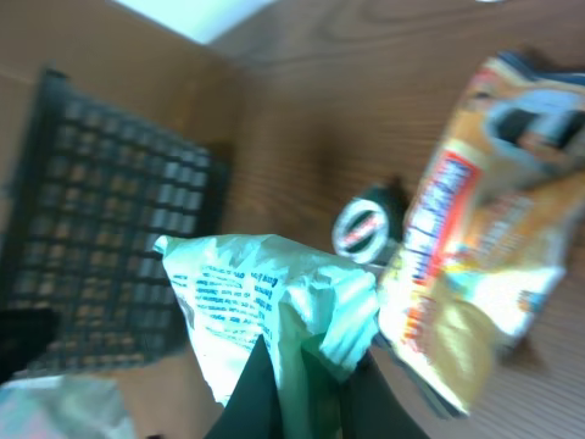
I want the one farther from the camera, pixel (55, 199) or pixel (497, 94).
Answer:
Pixel (55, 199)
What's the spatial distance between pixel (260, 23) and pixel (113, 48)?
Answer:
37.1 cm
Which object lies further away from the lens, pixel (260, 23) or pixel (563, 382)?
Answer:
Pixel (260, 23)
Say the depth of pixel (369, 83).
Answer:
40.0 cm
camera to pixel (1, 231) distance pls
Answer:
44.5 cm
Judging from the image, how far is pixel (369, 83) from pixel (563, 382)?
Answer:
30.3 cm
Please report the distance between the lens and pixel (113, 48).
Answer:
84.3 cm
